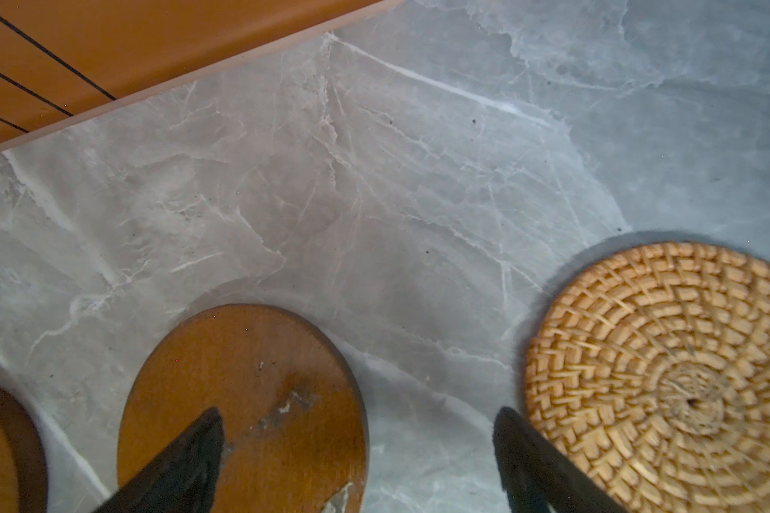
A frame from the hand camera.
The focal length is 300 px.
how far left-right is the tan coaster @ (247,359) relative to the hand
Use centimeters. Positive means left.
+4.6
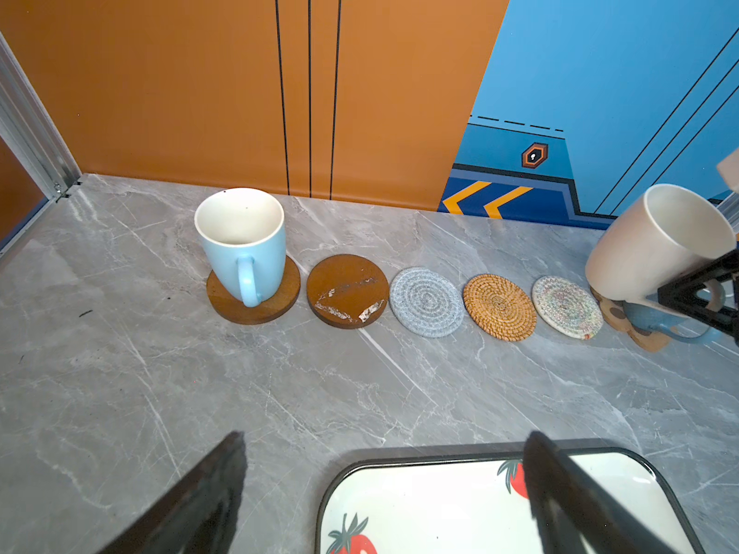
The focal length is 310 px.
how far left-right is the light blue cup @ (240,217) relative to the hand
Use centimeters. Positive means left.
+15.6
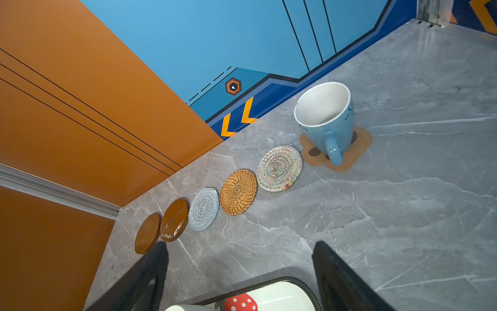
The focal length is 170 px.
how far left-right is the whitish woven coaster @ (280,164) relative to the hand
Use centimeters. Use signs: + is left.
-8.7
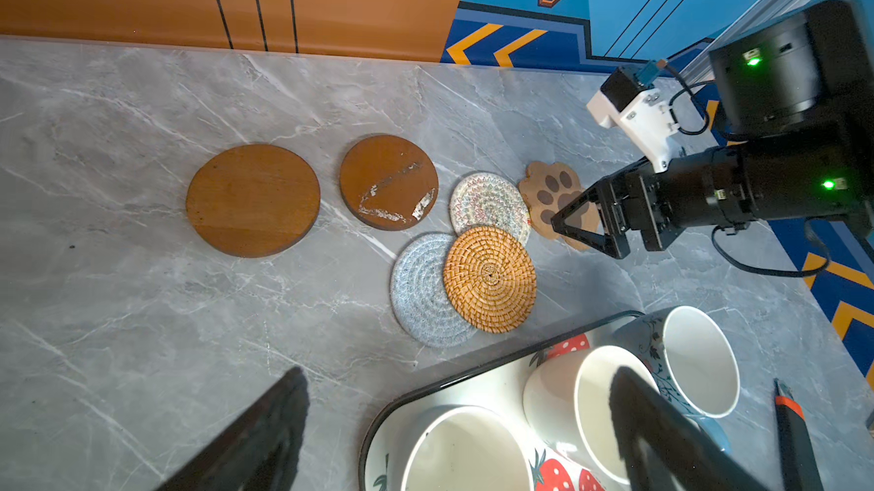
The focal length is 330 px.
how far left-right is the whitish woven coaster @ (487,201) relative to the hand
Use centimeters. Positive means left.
-3.7
